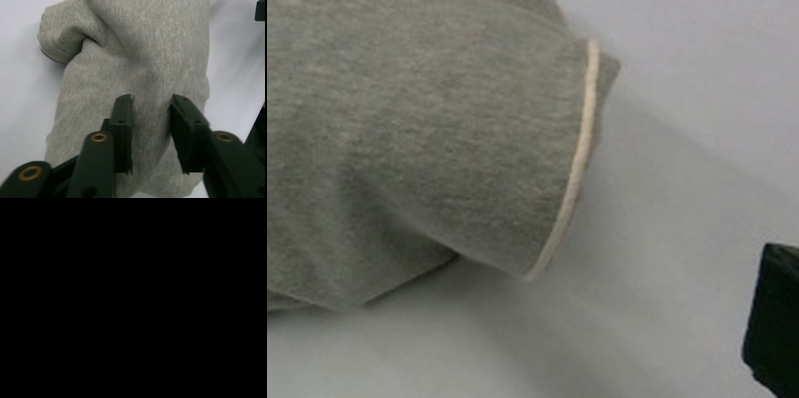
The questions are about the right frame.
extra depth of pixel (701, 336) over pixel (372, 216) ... 1.0 in
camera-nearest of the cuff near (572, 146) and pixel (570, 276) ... the cuff near (572, 146)
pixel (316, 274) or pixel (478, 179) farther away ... pixel (316, 274)
